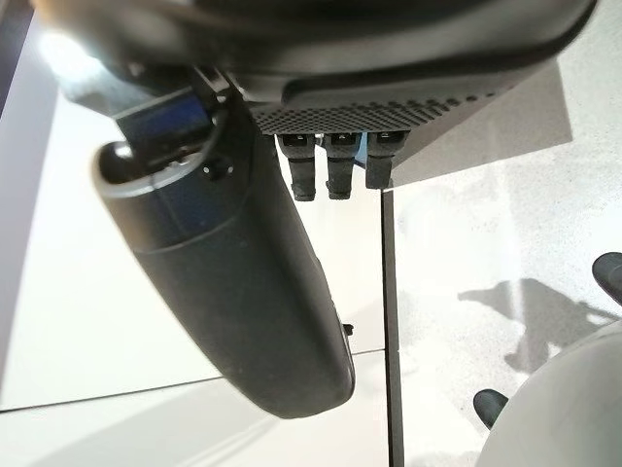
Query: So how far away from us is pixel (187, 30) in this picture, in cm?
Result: 4.3 cm
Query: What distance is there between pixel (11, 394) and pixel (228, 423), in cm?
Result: 25.1 cm
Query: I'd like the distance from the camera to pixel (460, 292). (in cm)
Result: 67.0 cm
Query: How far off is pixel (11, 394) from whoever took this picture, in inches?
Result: 10.8 in
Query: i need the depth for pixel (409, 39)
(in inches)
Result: 1.8 in
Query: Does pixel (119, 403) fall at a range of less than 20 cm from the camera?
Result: no
